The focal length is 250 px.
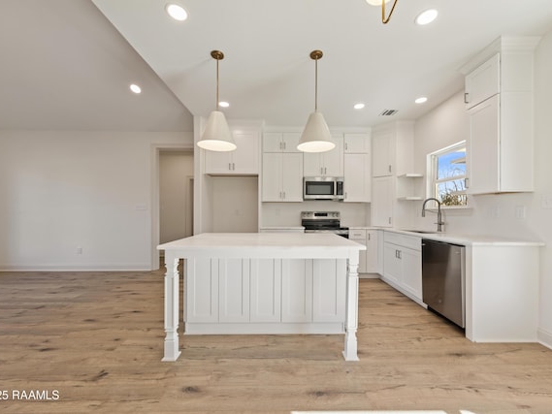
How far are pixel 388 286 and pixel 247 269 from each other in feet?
8.25

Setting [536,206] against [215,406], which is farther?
[536,206]

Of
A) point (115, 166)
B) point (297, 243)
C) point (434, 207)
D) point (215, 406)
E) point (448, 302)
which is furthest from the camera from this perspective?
point (115, 166)

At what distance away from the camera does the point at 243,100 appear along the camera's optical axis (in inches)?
132

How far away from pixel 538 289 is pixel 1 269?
25.9 feet

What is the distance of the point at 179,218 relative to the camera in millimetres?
6424

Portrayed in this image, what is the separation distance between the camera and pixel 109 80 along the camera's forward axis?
374 cm

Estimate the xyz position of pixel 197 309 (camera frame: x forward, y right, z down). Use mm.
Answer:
(2253, -706, 932)

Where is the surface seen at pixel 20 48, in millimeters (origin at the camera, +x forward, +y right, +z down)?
(3248, -3243, -2012)

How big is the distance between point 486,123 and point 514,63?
53cm

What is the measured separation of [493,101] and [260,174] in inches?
121

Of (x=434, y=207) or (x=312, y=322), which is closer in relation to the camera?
(x=312, y=322)

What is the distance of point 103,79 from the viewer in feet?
12.2

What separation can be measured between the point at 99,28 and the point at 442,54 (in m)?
3.74

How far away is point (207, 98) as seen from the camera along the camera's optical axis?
3307mm

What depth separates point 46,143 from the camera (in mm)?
4796

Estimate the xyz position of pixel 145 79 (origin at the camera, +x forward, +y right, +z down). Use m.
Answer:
(3.69, -1.92, -1.88)

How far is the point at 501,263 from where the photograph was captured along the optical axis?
2064 mm

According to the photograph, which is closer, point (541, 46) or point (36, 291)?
point (541, 46)

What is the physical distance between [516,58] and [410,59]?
0.86 m

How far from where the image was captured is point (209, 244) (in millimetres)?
1931

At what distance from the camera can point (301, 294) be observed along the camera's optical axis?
88.9 inches

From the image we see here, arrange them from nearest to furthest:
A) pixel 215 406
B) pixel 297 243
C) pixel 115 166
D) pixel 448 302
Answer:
pixel 215 406, pixel 297 243, pixel 448 302, pixel 115 166
